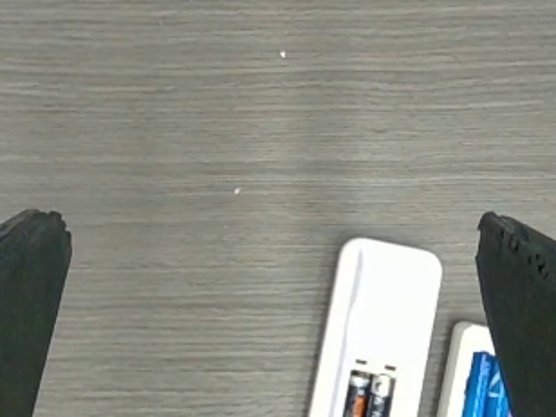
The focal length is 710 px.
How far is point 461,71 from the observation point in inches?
13.95

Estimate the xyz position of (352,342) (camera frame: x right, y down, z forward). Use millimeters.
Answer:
(34, 60, 330)

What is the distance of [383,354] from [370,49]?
14.9 centimetres

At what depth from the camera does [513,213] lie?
1.155 feet

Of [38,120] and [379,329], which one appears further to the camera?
[38,120]

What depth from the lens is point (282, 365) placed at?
13.78 inches

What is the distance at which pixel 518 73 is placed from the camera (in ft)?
1.162

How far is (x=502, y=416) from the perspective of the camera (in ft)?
1.083

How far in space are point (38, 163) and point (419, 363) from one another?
0.682 ft

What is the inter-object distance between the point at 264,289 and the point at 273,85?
10.1cm

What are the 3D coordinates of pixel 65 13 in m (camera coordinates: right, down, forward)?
(-0.109, -0.100, 0.357)

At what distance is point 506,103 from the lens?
354 mm

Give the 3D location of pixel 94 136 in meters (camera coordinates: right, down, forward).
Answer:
(-0.092, -0.036, 0.354)

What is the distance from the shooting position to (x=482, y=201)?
1.155ft

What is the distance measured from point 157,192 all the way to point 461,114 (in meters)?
0.157

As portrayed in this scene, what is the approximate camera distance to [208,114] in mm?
354

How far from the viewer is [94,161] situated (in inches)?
13.94

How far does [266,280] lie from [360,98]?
0.102 m

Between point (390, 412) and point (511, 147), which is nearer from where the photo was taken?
point (390, 412)

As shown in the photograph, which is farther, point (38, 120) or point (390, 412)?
point (38, 120)

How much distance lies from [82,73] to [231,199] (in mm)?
100
